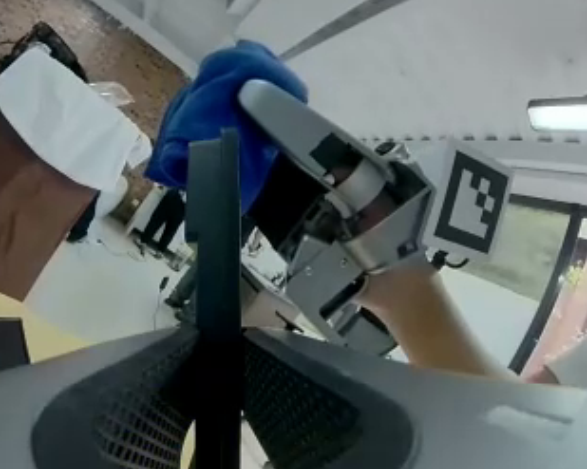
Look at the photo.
### Tell me how far into the scene the cloth near 208,105 sits, measured from the camera. Answer in centimeters.
15.8 cm

